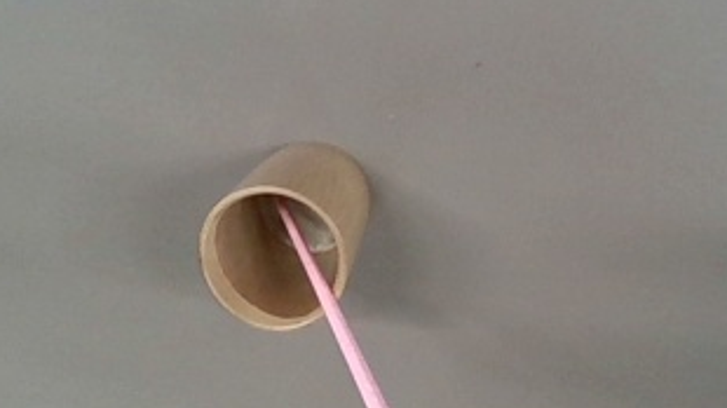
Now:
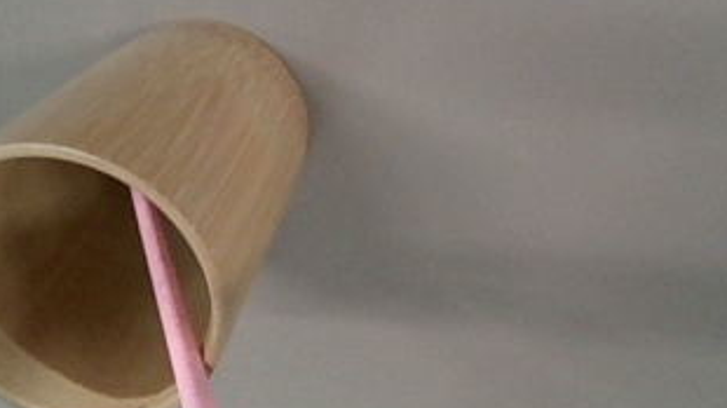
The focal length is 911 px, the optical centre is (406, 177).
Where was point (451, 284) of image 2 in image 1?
[447, 301]
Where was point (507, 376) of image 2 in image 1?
[479, 361]
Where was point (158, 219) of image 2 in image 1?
[304, 238]
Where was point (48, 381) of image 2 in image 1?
[251, 309]
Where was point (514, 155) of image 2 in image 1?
[485, 224]
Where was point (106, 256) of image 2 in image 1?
[267, 261]
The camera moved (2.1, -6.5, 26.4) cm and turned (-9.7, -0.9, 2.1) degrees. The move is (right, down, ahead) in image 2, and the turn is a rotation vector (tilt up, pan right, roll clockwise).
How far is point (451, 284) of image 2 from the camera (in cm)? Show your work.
Same point in image 1: (447, 301)
Lens distortion: small
With the camera's turn undone = (447, 301) rotated by (9.7, 0.9, -2.1) degrees = (463, 144)
Parallax in y = 144 - 284 = -140 px
Pixels from centre = 144 - 177 = -33 px
Depth = (focal length * move down - pixels from centre * move ahead) / parallax = (911 * (-6.5) - (-33) * 26.4) / (-140) = (-5921.5 - (-871.2)) / (-140) = -5050.3 / (-140) = 36.1 cm
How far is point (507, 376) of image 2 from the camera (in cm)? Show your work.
Same point in image 1: (479, 361)
Lens distortion: small
With the camera's turn undone = (479, 361) rotated by (9.7, 0.9, -2.1) degrees = (496, 202)
Parallax in y = 202 - 376 = -174 px
Pixels from centre = 202 - 177 = 25 px
Depth = (focal length * move down - pixels from centre * move ahead) / parallax = (911 * (-6.5) - 25 * 26.4) / (-174) = (-5921.5 - 660) / (-174) = -6581.5 / (-174) = 37.8 cm
